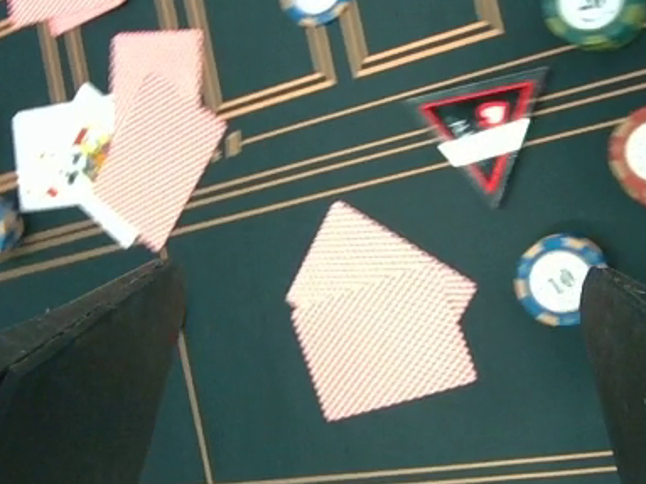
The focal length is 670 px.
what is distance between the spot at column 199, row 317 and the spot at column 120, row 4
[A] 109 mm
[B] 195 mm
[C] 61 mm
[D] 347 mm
[B] 195 mm

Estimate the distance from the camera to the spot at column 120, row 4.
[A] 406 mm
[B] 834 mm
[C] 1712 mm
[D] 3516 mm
[A] 406 mm

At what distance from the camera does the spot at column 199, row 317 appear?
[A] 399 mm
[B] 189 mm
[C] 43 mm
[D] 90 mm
[A] 399 mm

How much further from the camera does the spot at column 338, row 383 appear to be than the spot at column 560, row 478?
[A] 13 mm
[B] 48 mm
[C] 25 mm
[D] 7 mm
[B] 48 mm

